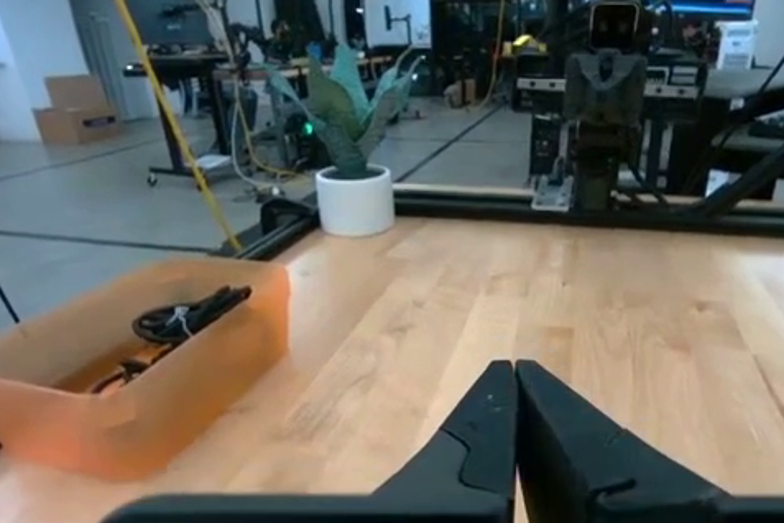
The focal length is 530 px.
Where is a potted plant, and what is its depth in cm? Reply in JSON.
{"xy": [349, 115], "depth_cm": 64.8}
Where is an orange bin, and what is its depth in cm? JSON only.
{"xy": [112, 435], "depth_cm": 28.9}
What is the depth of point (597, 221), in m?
0.719
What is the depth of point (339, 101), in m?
0.633
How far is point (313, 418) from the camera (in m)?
0.366
